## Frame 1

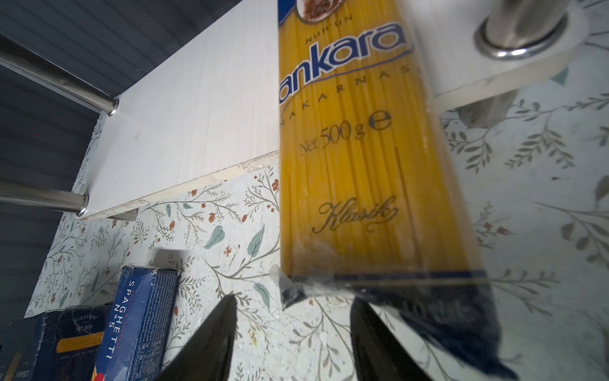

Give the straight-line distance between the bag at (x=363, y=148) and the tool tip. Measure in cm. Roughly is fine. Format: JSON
{"result_cm": 7}
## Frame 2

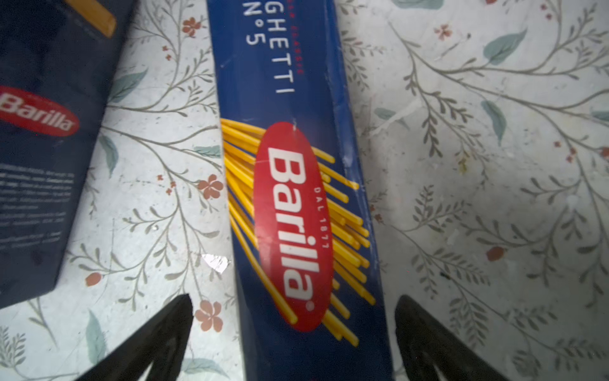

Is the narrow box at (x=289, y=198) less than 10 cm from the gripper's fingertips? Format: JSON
{"result": true}
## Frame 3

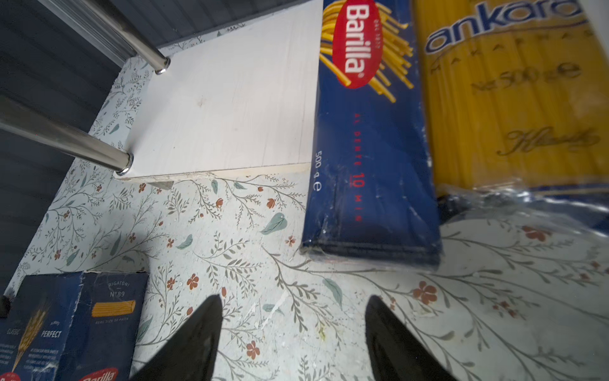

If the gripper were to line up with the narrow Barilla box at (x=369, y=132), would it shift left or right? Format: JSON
{"result": "right"}
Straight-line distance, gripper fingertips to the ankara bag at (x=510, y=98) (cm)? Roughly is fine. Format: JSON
{"result_cm": 15}
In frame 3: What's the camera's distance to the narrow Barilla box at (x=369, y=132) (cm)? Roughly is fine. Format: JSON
{"result_cm": 12}
